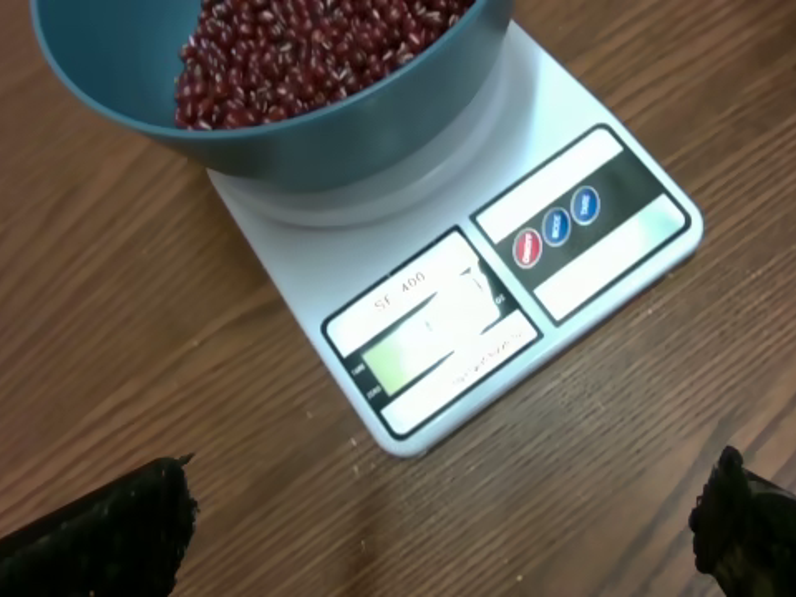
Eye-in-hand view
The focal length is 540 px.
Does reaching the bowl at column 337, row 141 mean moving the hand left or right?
left
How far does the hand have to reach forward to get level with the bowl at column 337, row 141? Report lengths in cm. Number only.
9
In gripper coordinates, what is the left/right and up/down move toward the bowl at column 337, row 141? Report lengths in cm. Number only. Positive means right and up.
(-3, 4)
